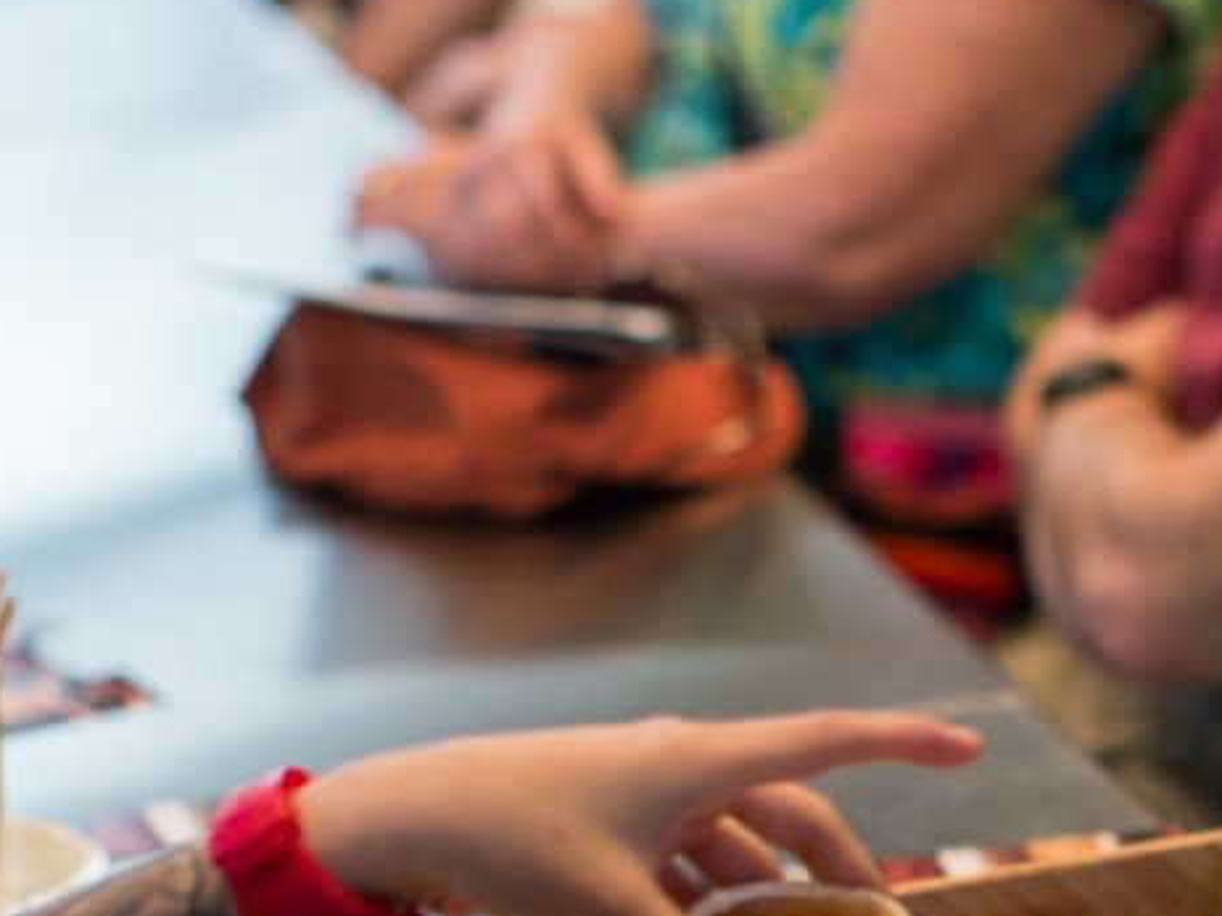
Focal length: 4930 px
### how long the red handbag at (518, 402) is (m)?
0.22m

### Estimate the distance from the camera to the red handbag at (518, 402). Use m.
1.99m

